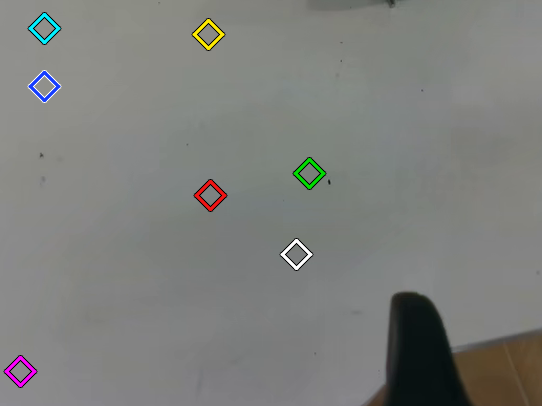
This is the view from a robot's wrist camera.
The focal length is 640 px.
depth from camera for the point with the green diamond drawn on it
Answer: 464 millimetres
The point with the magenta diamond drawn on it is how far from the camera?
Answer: 421 millimetres
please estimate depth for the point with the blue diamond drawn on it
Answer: 507 millimetres
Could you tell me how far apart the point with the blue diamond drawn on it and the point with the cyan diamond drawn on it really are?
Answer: 56 millimetres
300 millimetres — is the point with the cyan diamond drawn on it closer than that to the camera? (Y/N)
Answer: N
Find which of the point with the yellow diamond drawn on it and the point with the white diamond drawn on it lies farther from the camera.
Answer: The point with the yellow diamond drawn on it
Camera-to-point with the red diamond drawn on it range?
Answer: 462 millimetres
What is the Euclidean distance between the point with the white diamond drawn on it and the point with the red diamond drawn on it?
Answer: 76 millimetres
